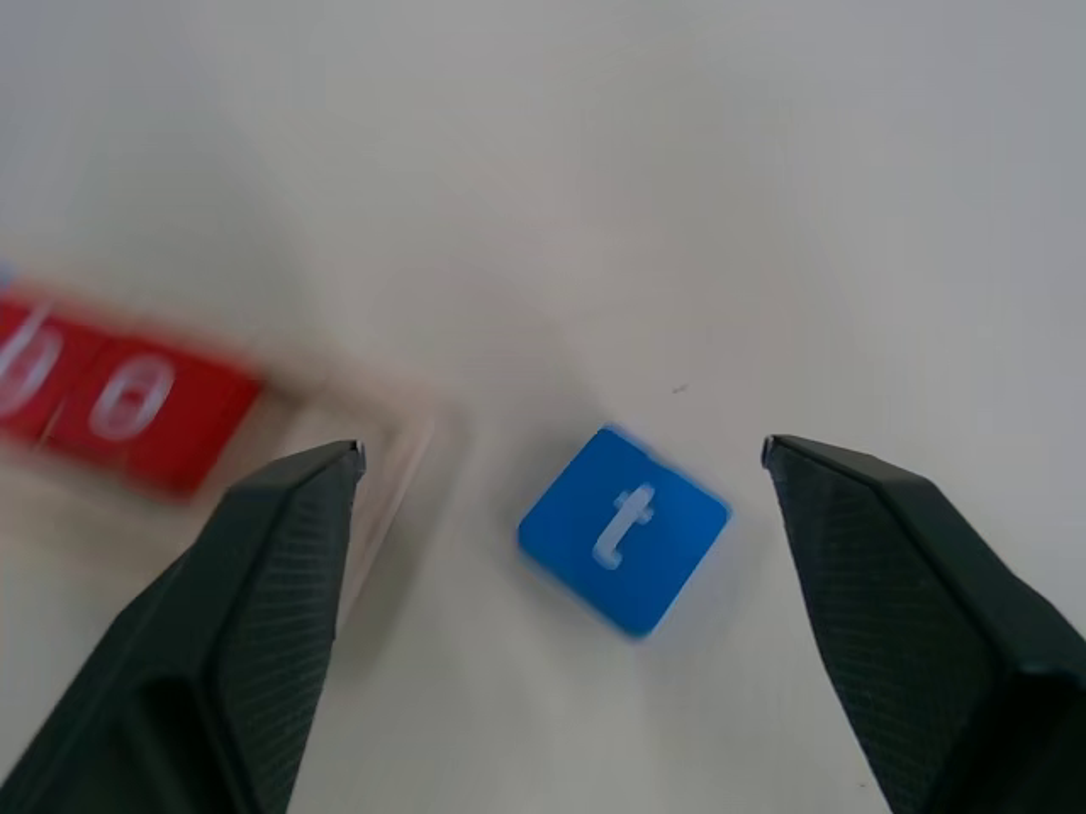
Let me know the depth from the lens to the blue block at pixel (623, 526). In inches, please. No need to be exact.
5 in
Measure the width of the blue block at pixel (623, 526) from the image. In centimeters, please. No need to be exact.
3 cm
